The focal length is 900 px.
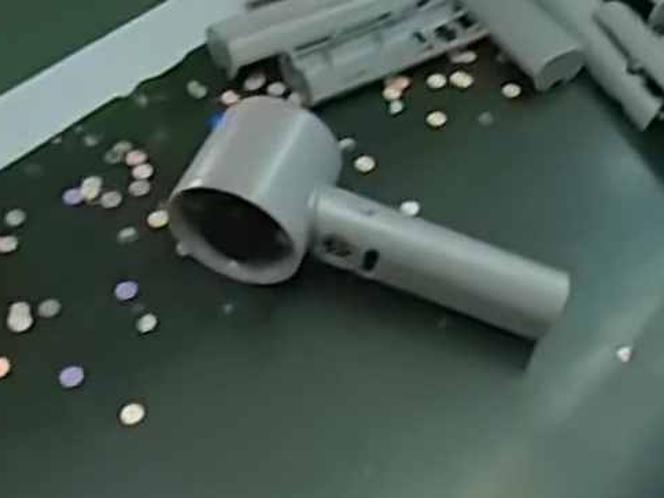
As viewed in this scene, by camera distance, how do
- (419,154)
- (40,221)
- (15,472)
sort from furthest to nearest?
1. (419,154)
2. (40,221)
3. (15,472)

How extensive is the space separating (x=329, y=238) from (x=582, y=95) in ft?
0.592

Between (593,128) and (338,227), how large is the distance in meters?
0.172

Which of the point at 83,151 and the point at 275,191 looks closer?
the point at 275,191

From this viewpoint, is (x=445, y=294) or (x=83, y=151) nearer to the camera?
(x=445, y=294)

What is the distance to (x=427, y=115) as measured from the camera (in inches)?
17.56

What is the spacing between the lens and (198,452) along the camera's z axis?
0.333m

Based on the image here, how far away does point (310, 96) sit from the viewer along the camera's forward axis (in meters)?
0.436

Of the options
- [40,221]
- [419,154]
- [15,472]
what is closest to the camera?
[15,472]

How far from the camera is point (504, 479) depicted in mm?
352

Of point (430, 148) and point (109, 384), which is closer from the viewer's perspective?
point (109, 384)

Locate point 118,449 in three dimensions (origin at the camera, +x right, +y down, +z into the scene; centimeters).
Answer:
(-7.9, 7.5, 33.4)

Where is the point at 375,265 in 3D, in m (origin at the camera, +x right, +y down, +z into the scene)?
(0.017, 0.007, 0.364)

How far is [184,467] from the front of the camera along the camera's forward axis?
32.9 centimetres

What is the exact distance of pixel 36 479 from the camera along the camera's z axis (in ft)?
1.062

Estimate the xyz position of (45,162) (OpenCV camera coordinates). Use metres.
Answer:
(-0.130, -0.039, 0.414)

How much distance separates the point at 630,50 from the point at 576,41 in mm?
27

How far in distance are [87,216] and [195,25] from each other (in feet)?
0.418

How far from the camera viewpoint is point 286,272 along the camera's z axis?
35.9cm

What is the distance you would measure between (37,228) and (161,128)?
2.96 inches

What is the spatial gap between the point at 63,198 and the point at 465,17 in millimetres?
229

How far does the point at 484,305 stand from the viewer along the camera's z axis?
354 mm

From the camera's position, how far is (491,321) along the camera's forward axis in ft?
1.195
